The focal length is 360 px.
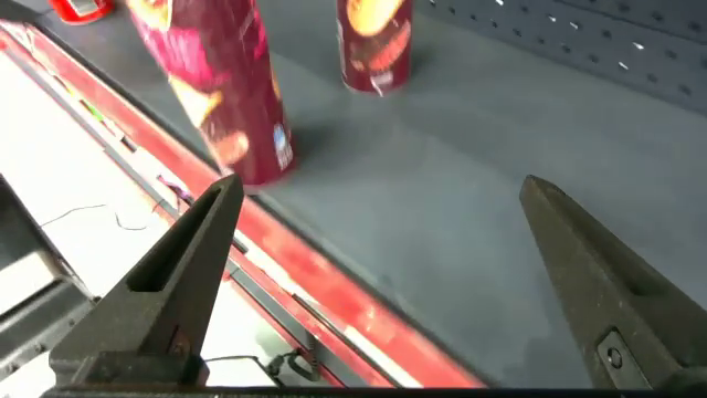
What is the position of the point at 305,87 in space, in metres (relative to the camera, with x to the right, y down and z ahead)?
(-0.045, -0.108, 0.354)

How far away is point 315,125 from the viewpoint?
323 mm

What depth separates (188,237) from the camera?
0.301 ft

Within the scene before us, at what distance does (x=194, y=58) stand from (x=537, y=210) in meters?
0.175

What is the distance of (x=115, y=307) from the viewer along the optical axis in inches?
2.83

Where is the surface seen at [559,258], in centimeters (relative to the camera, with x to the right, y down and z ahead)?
(5.6, 1.6, 9.8)

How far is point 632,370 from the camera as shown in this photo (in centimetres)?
7.1

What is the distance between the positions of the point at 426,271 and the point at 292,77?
0.780ft

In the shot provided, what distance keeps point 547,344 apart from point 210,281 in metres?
0.198

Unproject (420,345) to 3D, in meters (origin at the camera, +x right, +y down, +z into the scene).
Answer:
(0.041, 0.087, 0.218)

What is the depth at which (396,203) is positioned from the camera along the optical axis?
10.61 inches

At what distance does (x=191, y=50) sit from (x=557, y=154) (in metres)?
0.267

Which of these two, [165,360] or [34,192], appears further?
[34,192]

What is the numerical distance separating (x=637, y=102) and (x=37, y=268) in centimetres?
61.2

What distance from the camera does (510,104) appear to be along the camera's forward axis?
32.0 cm

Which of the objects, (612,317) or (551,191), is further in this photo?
(551,191)

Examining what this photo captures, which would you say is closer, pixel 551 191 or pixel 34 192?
pixel 551 191

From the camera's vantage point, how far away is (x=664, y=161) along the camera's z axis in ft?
0.912

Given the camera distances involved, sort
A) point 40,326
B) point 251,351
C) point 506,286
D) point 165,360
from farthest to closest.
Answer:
point 251,351, point 40,326, point 506,286, point 165,360

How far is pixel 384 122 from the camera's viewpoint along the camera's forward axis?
0.318 meters

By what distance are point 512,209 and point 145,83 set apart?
37.4 centimetres

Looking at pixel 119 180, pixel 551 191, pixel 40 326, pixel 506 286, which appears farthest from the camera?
pixel 119 180

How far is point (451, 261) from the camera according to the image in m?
0.241
